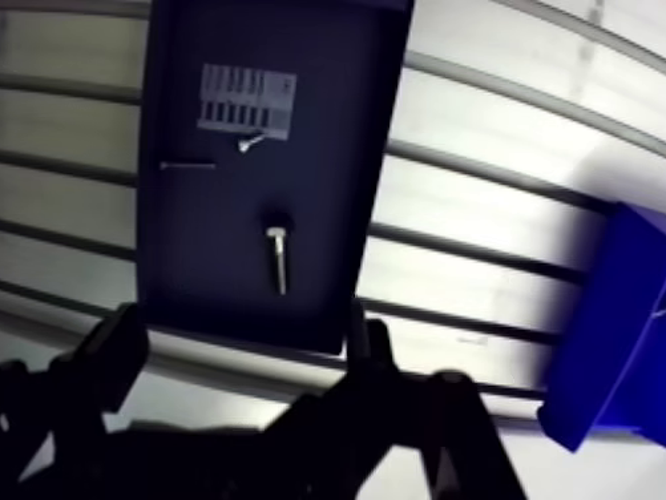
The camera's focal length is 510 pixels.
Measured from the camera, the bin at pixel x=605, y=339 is 10.8in away.
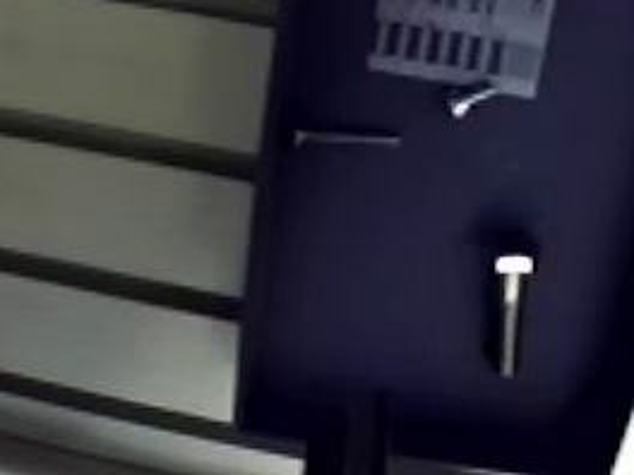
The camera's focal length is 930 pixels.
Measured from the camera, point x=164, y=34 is 10.9in away.
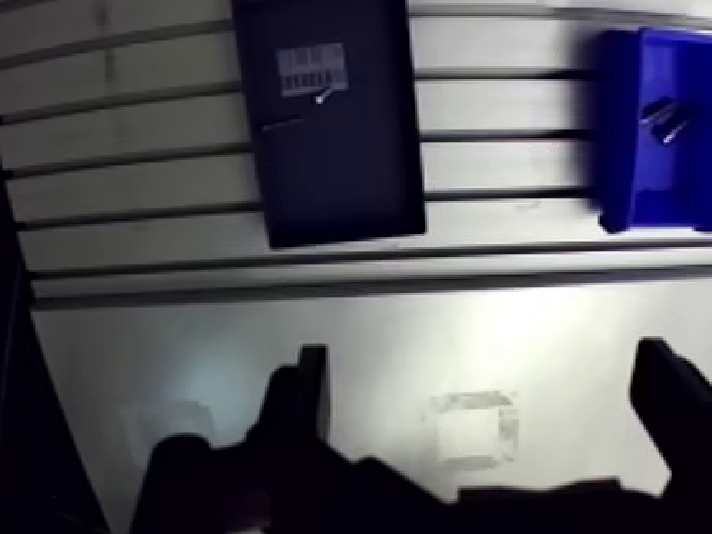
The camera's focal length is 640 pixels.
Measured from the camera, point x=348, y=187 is 19.9in away.
